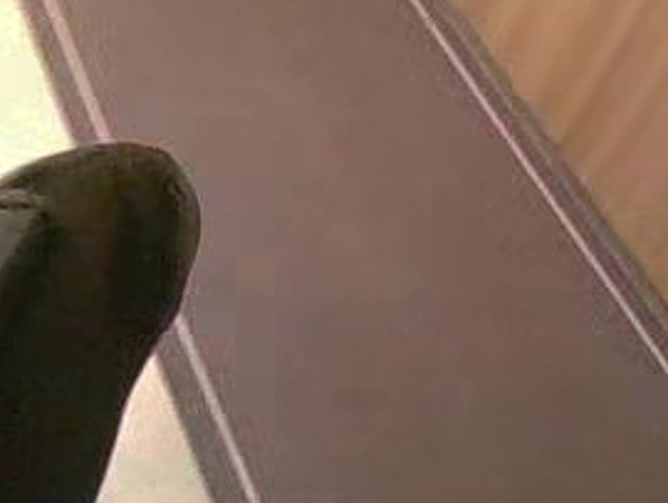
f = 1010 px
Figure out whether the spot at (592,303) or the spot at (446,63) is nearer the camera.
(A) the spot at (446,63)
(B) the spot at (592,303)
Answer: (B)
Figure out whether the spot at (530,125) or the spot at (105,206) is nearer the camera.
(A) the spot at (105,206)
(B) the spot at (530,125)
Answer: (A)
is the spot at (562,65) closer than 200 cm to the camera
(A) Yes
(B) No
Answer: (A)
